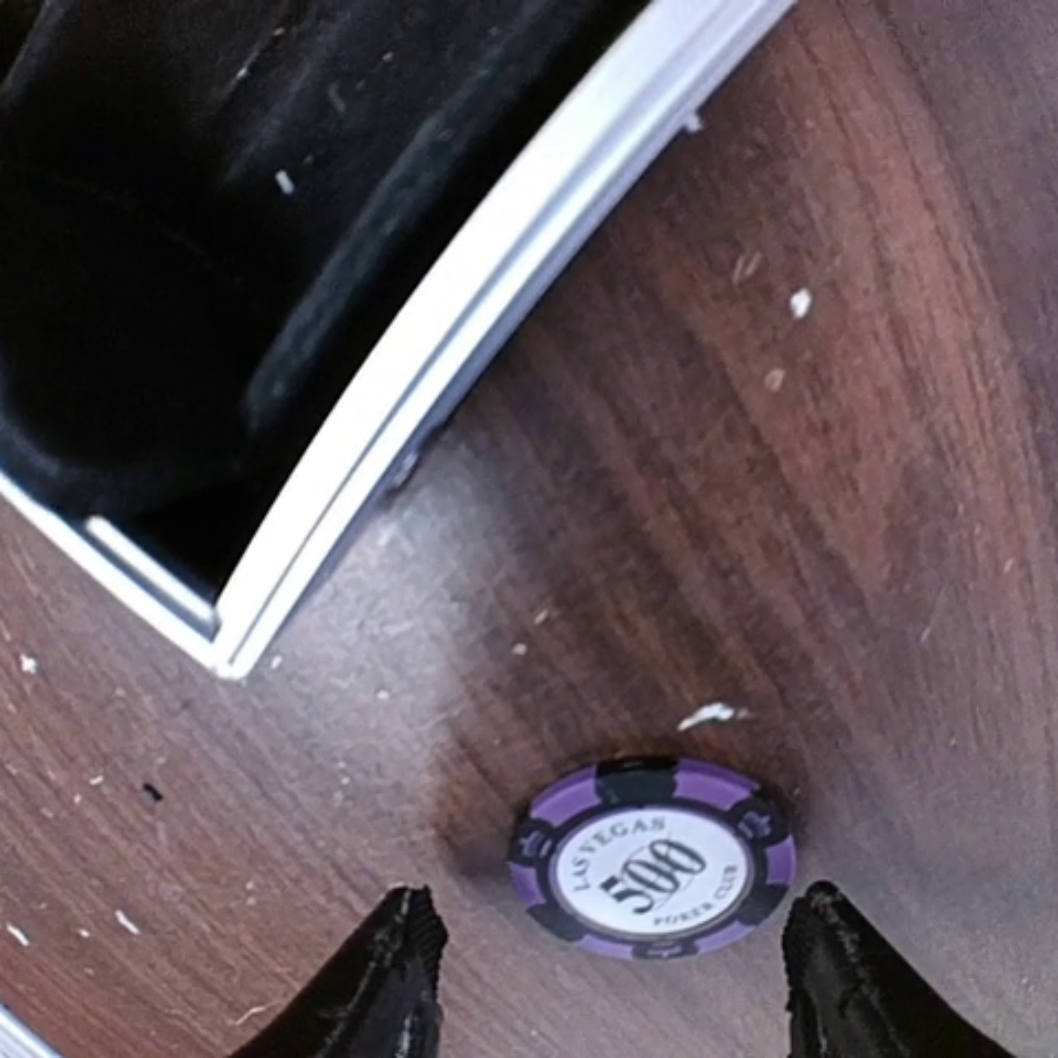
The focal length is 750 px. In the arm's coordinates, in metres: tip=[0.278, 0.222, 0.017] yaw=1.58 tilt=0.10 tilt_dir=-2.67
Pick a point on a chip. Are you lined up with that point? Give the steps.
Chip: at (655, 858)
Spot straight below the gripper: (612, 898)
Offset right in the image ≈ 0.006 m
Offset up in the image ≈ 0.009 m
Image right, in the arm's axes = (cos(yaw), sin(yaw)) = (cos(1.58), sin(1.58)) = (-0.009, 1.000)
Image up, in the arm's axes = (-sin(yaw), cos(yaw)) = (-1.000, -0.009)
Move = offset right × image right + offset up × image up = 0.006 × (-0.009, 1.000) + 0.009 × (-1.000, -0.009) = (-0.009, 0.006) m
Goal = tip + move = (0.278, 0.222) + (-0.009, 0.006) = (0.269, 0.228) m
Distance to move = √((-0.009)² + 0.006²) = 0.011 m
Lined up (within 0.02 m)? 0.011 < 0.02, so yes
